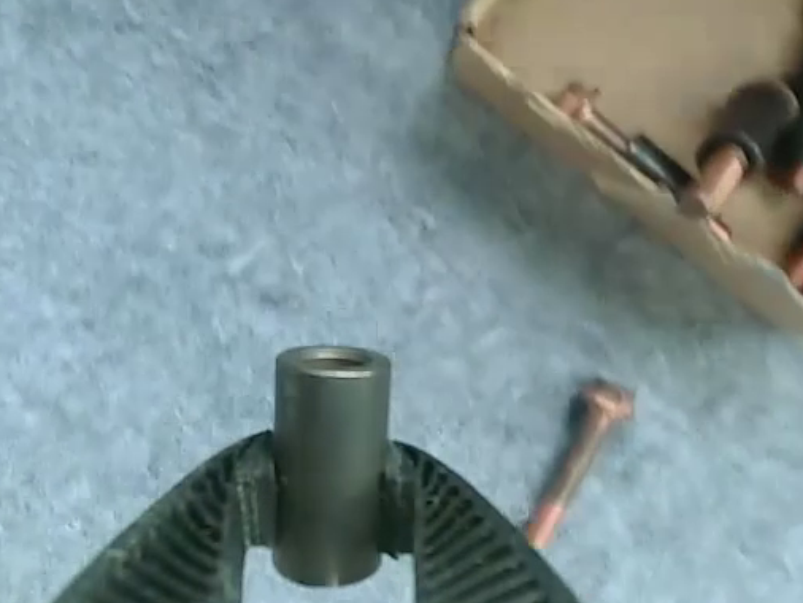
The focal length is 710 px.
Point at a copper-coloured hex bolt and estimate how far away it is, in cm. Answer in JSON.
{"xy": [607, 400], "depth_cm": 24.0}
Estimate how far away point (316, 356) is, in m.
0.107
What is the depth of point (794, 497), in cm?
25.3
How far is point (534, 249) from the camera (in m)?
0.249
